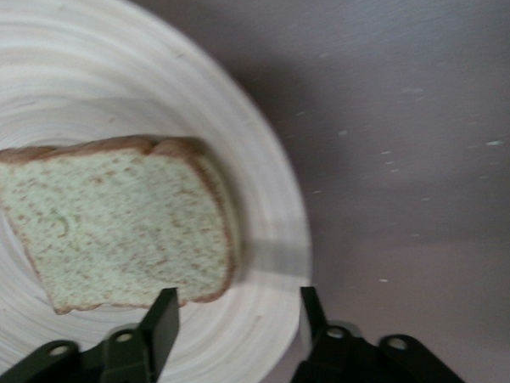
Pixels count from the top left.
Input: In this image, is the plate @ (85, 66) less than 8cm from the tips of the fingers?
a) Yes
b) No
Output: b
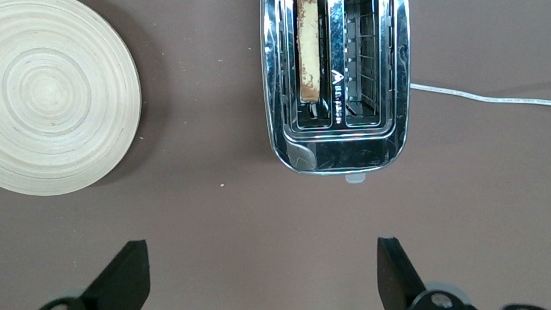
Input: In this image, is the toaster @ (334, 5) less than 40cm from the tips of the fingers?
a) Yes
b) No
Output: a
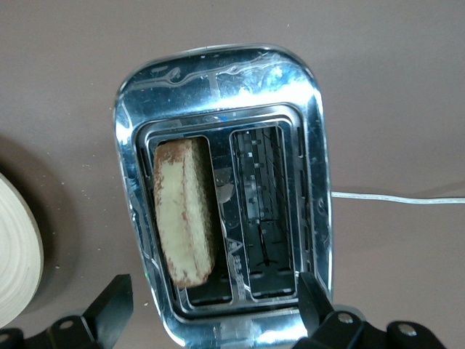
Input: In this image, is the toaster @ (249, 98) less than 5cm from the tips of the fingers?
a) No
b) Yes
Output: a
